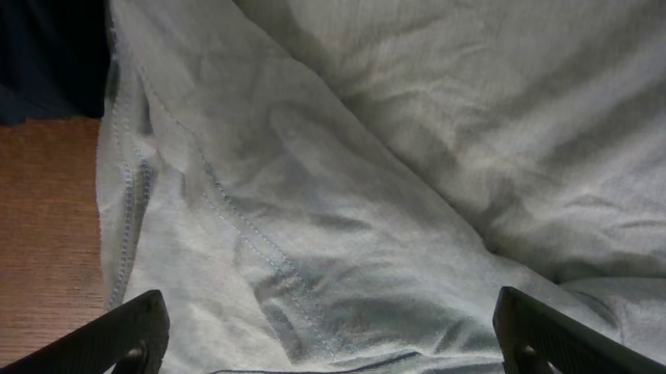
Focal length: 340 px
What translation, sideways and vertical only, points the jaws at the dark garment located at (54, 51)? Left by 8.3 cm; up by 6.5 cm.
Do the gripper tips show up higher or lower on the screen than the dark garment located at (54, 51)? Lower.
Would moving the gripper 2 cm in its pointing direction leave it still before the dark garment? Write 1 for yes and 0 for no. 1
